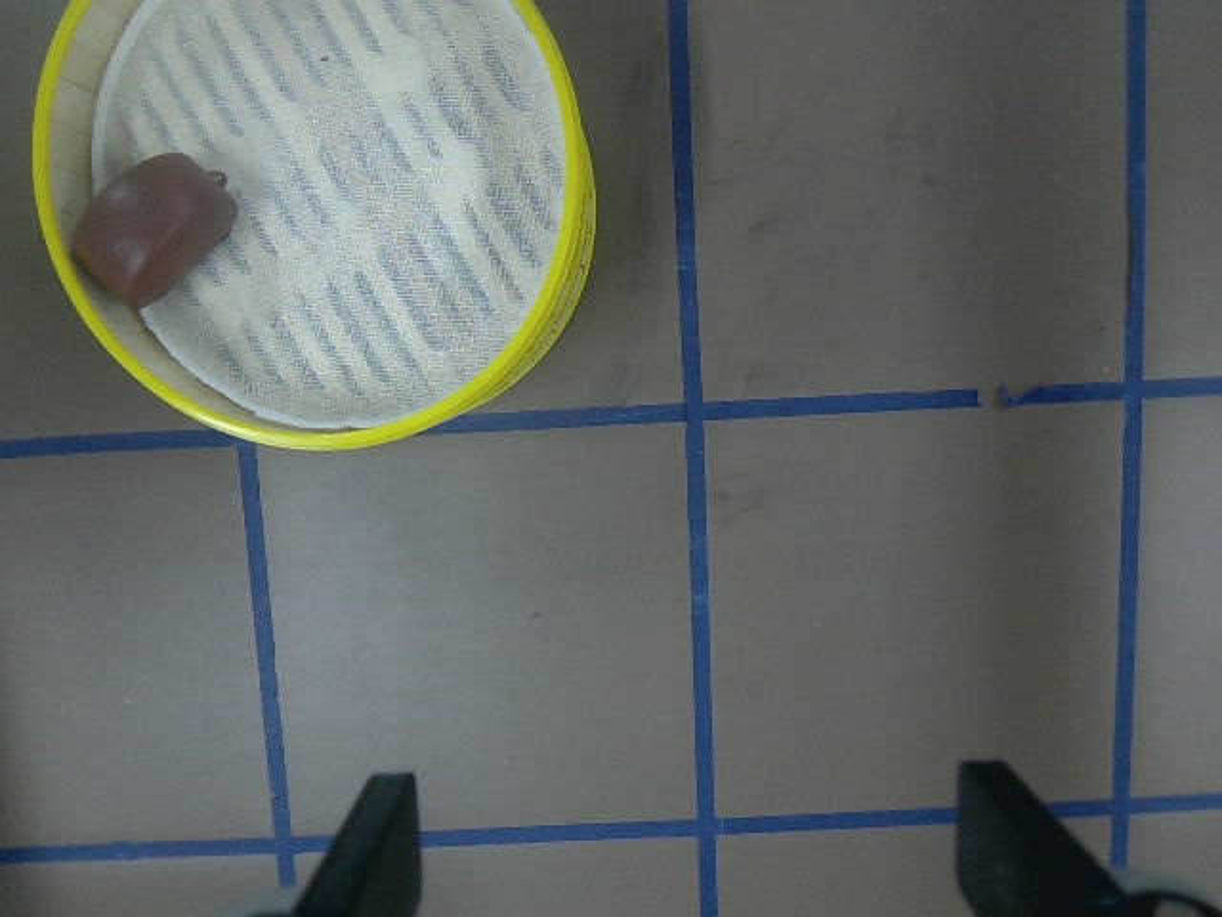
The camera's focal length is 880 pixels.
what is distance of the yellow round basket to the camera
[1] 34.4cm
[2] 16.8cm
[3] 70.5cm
1
